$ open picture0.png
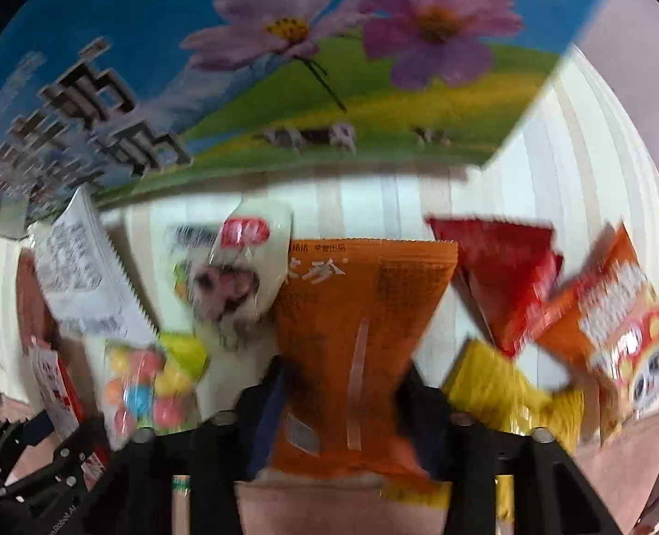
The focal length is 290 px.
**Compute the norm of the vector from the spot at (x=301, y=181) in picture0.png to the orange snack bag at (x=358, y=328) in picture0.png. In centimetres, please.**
6.4 centimetres

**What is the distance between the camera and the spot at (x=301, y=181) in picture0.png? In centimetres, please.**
11.5 centimetres

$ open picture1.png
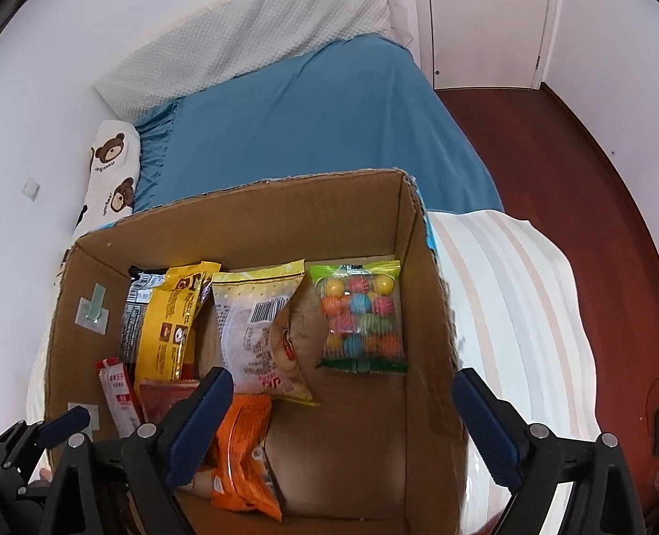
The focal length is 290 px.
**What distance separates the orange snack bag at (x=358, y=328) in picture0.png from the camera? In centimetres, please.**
8.9 centimetres

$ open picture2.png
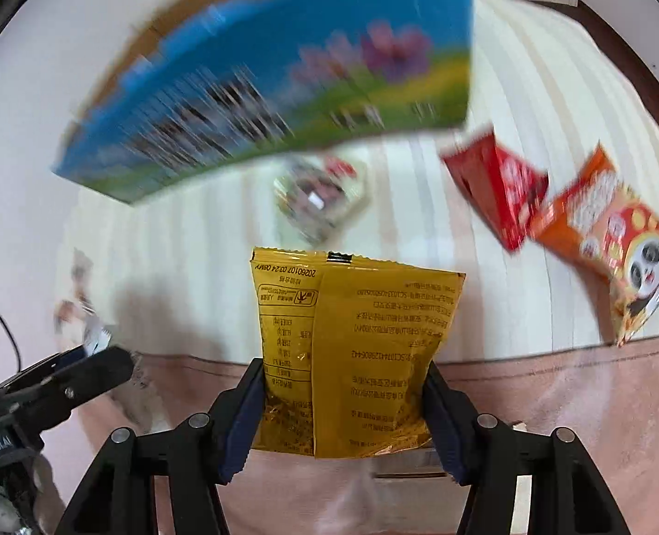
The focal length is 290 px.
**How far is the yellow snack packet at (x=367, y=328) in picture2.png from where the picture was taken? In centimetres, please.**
8.9 centimetres

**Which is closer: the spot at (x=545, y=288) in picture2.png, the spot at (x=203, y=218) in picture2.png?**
The spot at (x=545, y=288) in picture2.png

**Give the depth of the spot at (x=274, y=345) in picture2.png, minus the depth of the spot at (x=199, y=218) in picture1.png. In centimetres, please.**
-9.9 centimetres

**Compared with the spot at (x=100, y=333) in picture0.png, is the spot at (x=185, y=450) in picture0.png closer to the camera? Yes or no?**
Yes

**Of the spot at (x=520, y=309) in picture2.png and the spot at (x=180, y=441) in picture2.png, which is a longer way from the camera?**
The spot at (x=520, y=309) in picture2.png

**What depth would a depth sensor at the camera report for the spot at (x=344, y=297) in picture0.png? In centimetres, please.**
8.8 centimetres

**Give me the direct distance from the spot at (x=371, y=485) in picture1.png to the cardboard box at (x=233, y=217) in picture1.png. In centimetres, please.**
24.2 centimetres

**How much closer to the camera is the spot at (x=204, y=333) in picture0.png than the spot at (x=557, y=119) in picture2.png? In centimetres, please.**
3.0 centimetres

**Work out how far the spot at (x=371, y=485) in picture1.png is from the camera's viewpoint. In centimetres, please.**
18.5 centimetres

